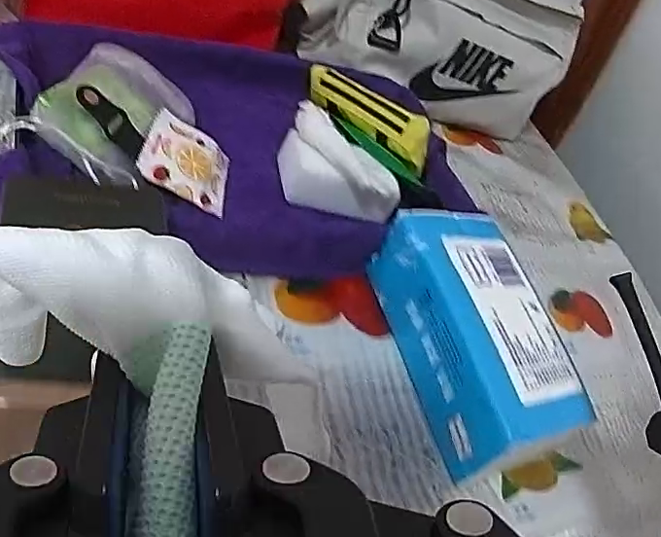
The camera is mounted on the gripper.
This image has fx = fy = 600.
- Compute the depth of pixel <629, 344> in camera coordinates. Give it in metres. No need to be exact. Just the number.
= 0.50
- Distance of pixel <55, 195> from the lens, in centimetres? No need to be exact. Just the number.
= 24
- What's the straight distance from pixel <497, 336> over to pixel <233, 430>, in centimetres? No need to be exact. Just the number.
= 26
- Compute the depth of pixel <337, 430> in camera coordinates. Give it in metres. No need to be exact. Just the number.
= 0.31
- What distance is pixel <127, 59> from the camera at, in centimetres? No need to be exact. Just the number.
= 37
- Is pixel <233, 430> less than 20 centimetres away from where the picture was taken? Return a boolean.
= true
